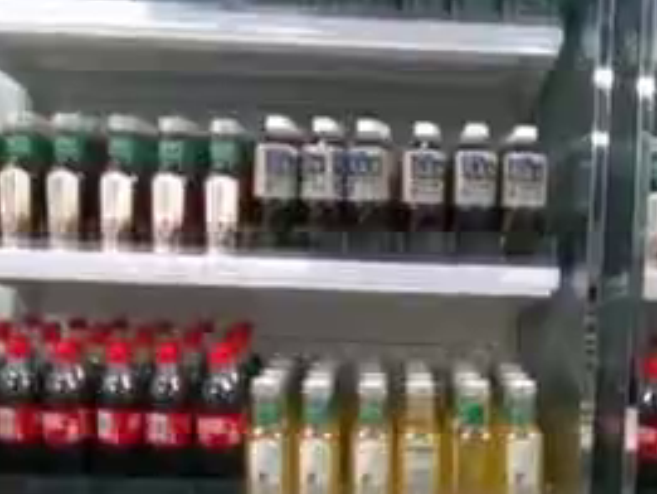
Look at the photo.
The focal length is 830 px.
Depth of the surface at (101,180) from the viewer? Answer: I'd say 48.9in.
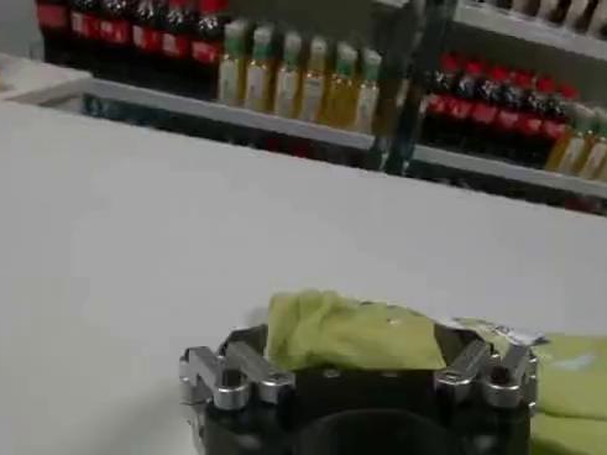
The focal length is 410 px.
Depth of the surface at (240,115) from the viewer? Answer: I'd say 42.6in.
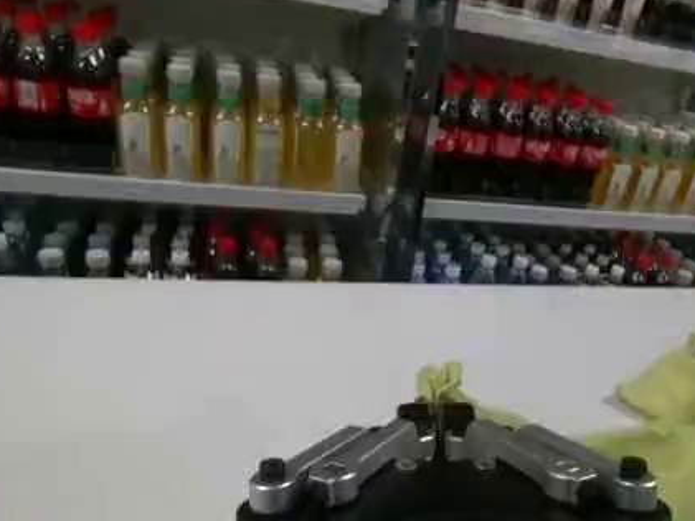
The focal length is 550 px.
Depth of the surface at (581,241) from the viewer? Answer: I'd say 55.3in.
